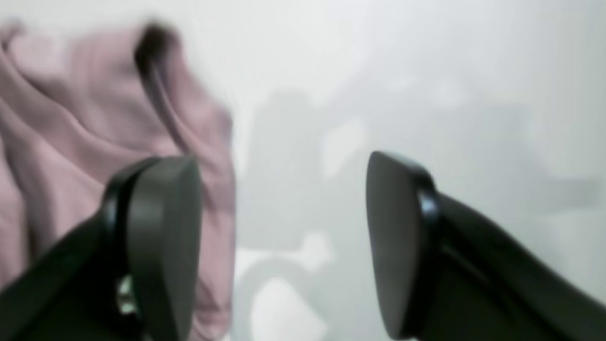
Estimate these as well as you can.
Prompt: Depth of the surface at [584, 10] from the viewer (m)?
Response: The depth is 0.246m.

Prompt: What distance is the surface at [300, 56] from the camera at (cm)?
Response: About 23.3cm from the camera.

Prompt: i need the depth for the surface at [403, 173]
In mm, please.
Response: Somewhere near 92mm.

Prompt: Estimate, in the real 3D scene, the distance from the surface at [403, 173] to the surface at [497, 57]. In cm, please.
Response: Roughly 17.9cm.

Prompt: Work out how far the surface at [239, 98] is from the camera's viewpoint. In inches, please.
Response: 9.0in, roughly.

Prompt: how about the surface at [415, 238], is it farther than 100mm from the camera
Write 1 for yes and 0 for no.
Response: 0

